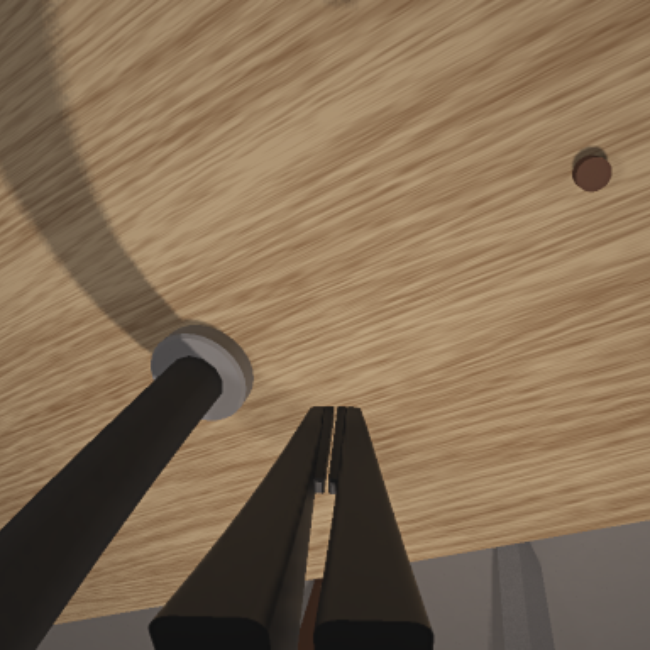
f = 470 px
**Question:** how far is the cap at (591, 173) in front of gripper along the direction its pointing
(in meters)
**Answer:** 0.212m

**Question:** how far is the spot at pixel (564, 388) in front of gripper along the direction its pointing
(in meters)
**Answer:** 0.221m

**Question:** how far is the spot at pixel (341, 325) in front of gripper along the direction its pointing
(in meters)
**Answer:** 0.250m

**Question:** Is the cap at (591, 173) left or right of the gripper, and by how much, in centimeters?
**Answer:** 14.4cm to the right

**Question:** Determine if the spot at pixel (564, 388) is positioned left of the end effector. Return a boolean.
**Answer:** false

